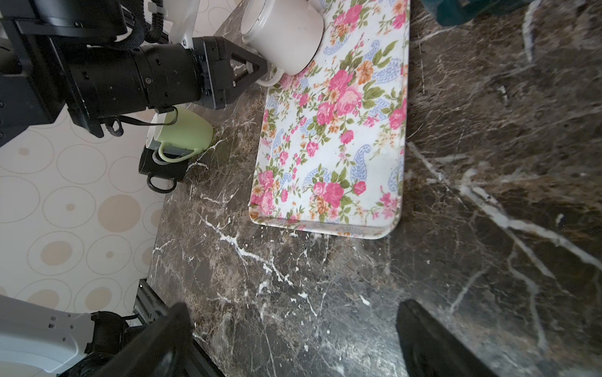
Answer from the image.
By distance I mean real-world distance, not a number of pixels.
Straight-line distance, point (200, 336) to point (181, 362): 0.368 m.
The estimated depth of point (455, 7) from the camera is 0.120 m.
Between point (563, 32) and point (49, 298), the distance is 0.990 m.
